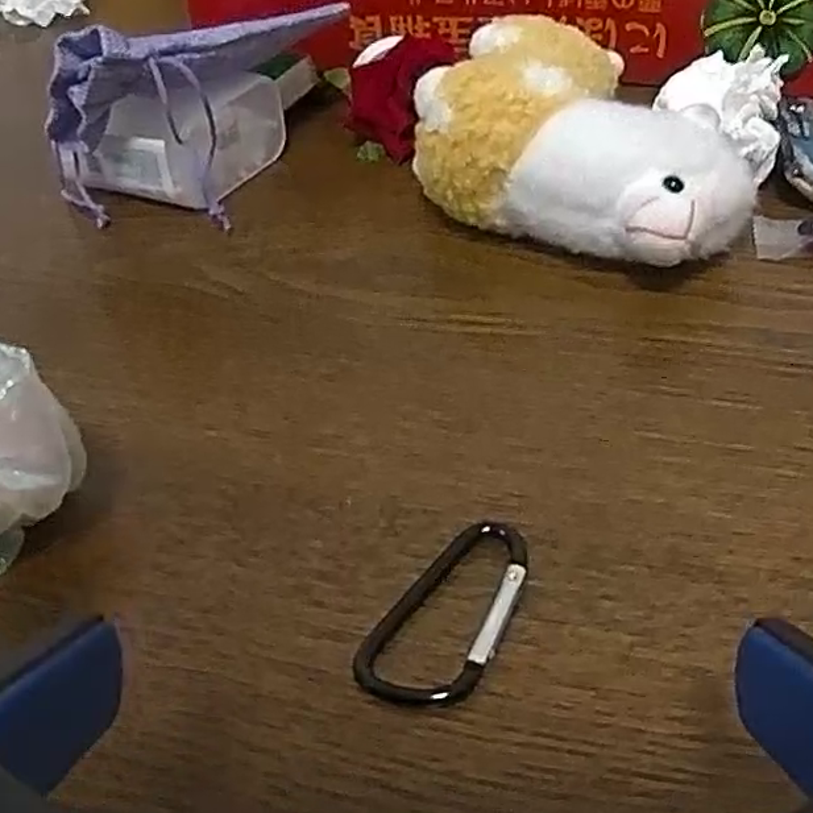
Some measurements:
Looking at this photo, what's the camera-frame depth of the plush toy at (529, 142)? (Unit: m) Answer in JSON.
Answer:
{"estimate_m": 0.318}
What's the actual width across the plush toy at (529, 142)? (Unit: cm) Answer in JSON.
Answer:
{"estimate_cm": 11.9}
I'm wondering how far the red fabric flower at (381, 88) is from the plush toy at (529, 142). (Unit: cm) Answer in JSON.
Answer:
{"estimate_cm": 10.7}
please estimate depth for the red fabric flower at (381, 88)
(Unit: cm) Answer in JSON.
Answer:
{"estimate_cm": 39.9}
